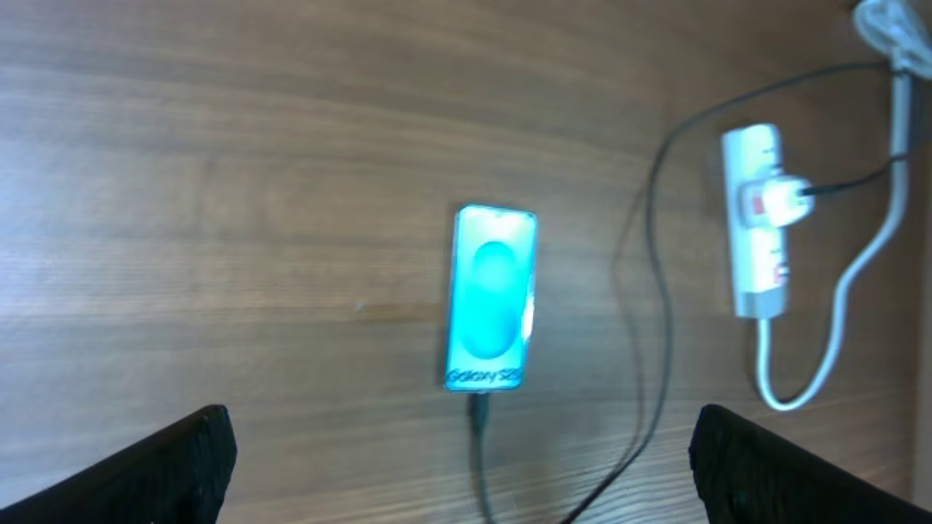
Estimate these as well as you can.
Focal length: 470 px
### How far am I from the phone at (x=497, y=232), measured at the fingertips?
about 28.9 centimeters

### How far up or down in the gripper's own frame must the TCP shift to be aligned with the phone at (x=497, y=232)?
down by 7.2 centimeters

